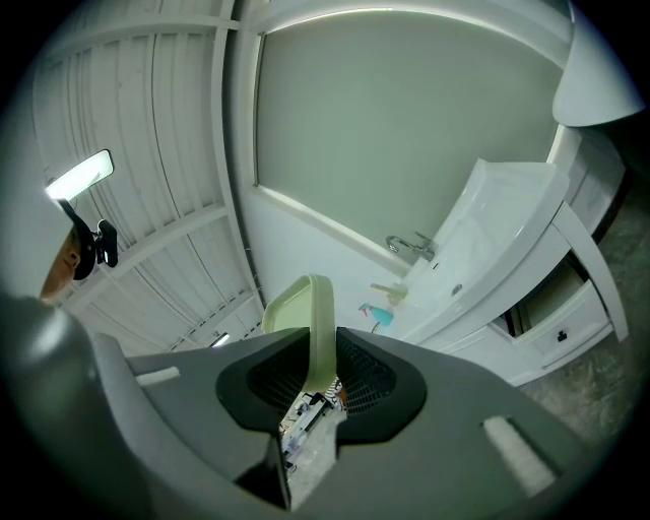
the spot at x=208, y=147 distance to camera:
44 in
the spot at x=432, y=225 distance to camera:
31 in
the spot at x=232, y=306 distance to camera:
103 in
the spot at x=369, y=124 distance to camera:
27 in
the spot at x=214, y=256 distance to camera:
75 in
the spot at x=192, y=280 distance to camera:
69 in
